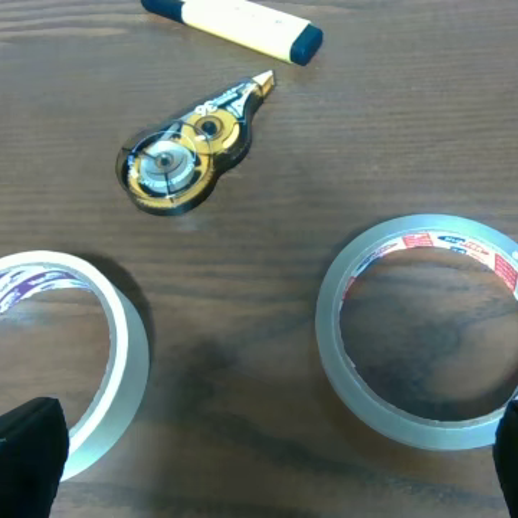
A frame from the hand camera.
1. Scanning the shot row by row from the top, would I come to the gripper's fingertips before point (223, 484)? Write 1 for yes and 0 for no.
1.
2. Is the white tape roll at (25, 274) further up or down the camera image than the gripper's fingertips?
Up.
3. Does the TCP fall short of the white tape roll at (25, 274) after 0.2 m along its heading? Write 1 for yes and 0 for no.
0
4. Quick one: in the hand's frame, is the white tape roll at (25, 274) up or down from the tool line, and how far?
Down 0.021 m.
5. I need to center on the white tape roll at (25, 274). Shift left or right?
Left.
